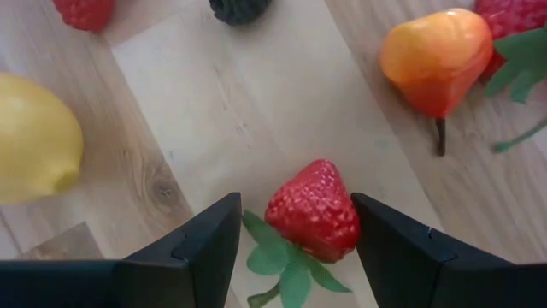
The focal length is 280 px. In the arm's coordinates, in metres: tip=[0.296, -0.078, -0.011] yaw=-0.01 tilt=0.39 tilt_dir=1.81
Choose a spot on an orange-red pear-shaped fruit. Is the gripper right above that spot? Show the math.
Orange-red pear-shaped fruit: at (436, 59)
Going straight down, the gripper lands at: (300, 204)
Gap right in the picture ~ 0.041 m
Gap up in the picture ~ 0.046 m
Picture right, in the arm's axes = (cos(yaw), sin(yaw)) = (cos(-0.01), sin(-0.01)) = (1.000, -0.010)
Picture up, in the arm's axes = (-sin(yaw), cos(yaw)) = (0.010, 1.000)
Move = gap right * picture right + gap up * picture up = 0.041 * (1.000, -0.010) + 0.046 * (0.010, 1.000) = (0.041, 0.046) m
New position = tip + move = (0.296, -0.078) + (0.041, 0.046) = (0.337, -0.032) m
Distance to move = sqrt(0.041**2 + 0.046**2) = 0.062 m
Lined up (within 0.02 m)? 0.062 >= 0.02, so no
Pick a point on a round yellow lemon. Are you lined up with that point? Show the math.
Round yellow lemon: at (34, 138)
Going straight down, the gripper lands at: (300, 204)
Gap right in the picture ~ -0.084 m
Gap up in the picture ~ 0.024 m
Picture right, in the arm's axes = (cos(yaw), sin(yaw)) = (cos(-0.01), sin(-0.01)) = (1.000, -0.010)
Picture up, in the arm's axes = (-sin(yaw), cos(yaw)) = (0.010, 1.000)
Move = gap right * picture right + gap up * picture up = -0.084 * (1.000, -0.010) + 0.024 * (0.010, 1.000) = (-0.084, 0.025) m
New position = tip + move = (0.296, -0.078) + (-0.084, 0.025) = (0.212, -0.053) m
Distance to move = sqrt((-0.084)**2 + 0.025**2) = 0.088 m
Lined up (within 0.02 m)? 0.088 >= 0.02, so no
